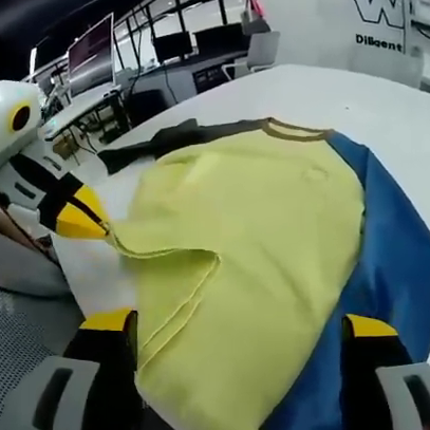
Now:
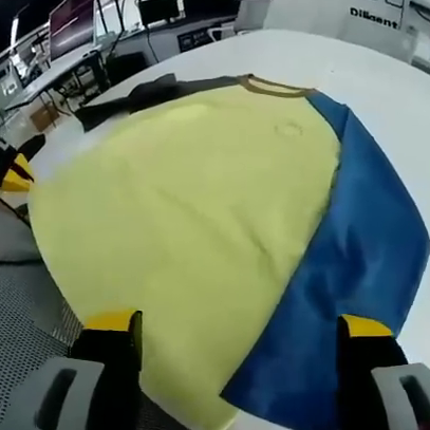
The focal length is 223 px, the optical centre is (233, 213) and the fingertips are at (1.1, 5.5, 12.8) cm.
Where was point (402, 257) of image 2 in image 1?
[426, 294]
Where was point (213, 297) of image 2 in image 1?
[253, 342]
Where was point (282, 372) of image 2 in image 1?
[319, 407]
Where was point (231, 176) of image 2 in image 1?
[262, 226]
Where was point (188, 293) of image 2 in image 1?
[227, 338]
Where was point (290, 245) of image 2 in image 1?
[325, 292]
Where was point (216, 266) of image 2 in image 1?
[255, 314]
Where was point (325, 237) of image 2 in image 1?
[357, 282]
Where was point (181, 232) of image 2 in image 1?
[218, 281]
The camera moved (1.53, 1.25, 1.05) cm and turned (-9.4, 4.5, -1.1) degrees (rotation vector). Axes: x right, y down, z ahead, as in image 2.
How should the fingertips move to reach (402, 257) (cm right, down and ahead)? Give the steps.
Match in image 1: (426, 294)
Lens distortion: too large to triangulate
Estimated depth ≈ 14.8 cm
Right of the camera ≈ 14.3 cm
Down from the camera ≈ 3.7 cm
Offset = (right, down, depth) − fingertips = (14.3, 3.7, 14.8) − (1.1, 5.5, 12.8) = (13.2, -1.8, 2.0) cm
Would closing now pinch that exact spot? no
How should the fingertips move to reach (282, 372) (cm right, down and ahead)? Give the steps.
Match in image 1: (319, 407)
Lens distortion: too large to triangulate
Estimated depth ≈ 11.4 cm
Right of the camera ≈ 3.1 cm
Down from the camera ≈ 10.2 cm
Offset = (right, down, depth) − fingertips = (3.1, 10.2, 11.4) − (1.1, 5.5, 12.8) = (2.0, 4.7, -1.4) cm
Would closing now pinch that exact spot? no
